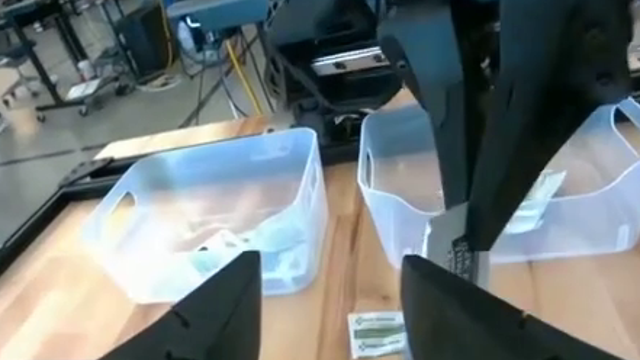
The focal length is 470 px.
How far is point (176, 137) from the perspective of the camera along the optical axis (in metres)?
0.731

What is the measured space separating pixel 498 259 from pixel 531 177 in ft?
0.707

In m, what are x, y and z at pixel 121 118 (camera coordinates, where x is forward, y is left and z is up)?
(3.647, 1.577, 0.489)

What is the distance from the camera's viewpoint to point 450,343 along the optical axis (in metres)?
0.081

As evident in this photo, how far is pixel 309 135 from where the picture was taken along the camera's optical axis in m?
0.431

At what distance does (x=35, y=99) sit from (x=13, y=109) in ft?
1.800

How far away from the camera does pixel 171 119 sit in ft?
10.931

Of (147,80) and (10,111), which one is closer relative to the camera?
(147,80)

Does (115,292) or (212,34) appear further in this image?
(212,34)

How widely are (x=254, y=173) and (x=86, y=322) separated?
0.706ft

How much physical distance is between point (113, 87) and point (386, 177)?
4.255 meters

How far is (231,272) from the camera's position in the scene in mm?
93

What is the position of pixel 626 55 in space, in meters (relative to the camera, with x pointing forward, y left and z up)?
(0.148, -0.093, 0.037)

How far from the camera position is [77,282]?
0.459m

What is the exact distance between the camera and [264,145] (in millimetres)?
469

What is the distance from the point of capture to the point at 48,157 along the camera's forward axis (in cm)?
333.3

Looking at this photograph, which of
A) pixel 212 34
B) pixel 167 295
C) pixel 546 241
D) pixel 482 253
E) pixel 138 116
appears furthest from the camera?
pixel 138 116

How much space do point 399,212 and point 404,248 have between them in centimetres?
4.0

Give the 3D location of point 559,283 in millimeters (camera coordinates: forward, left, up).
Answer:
(321, -160, -70)

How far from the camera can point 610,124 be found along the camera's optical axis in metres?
0.381

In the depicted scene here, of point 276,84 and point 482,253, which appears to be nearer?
point 482,253

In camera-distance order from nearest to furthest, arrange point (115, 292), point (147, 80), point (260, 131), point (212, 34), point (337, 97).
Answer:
point (337, 97), point (115, 292), point (260, 131), point (212, 34), point (147, 80)

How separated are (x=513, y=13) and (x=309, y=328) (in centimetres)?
25.8
